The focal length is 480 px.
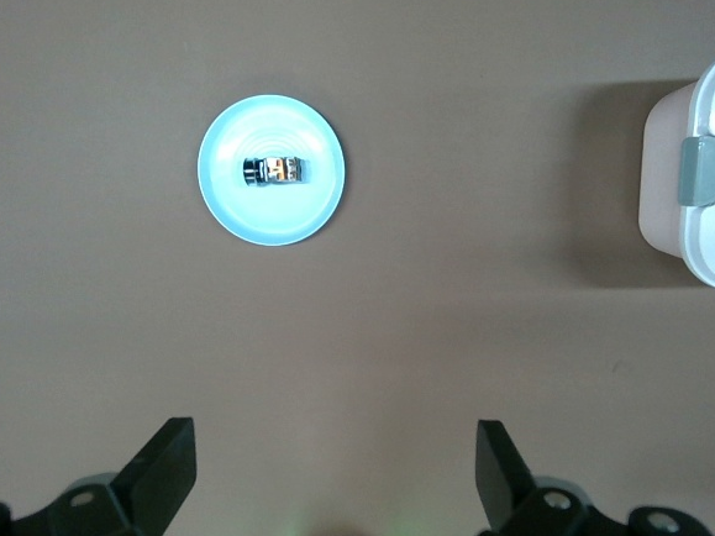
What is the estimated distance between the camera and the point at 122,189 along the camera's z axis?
2.057 ft

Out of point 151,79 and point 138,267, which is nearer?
point 151,79

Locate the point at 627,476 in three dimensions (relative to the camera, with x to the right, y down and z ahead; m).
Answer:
(0.381, 0.293, 0.663)

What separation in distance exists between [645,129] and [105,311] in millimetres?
737

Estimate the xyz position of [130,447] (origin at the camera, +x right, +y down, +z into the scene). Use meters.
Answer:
(-0.329, 0.261, 0.696)

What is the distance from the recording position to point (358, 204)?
0.61m

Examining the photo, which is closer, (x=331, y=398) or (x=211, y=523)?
(x=331, y=398)

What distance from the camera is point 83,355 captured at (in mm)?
672

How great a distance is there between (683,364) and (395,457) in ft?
1.34

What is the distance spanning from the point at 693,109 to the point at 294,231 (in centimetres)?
44.4

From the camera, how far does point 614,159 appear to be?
0.59 metres

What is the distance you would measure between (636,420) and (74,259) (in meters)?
0.80

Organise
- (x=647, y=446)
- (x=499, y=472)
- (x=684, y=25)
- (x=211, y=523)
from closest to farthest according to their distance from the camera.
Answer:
1. (x=499, y=472)
2. (x=684, y=25)
3. (x=647, y=446)
4. (x=211, y=523)

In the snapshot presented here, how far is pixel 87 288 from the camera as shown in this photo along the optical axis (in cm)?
65.4

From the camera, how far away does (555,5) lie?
0.56m

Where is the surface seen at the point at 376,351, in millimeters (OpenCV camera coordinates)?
(25, 113, 649)

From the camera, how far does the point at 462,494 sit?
0.68 meters

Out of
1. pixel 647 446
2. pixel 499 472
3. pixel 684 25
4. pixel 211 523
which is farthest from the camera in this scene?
pixel 211 523

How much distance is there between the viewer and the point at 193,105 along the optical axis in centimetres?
60.3

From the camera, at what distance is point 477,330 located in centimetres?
63.6

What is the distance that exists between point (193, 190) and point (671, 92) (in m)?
0.61

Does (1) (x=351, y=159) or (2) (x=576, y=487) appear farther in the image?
(2) (x=576, y=487)

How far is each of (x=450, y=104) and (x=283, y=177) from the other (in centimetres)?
22.3
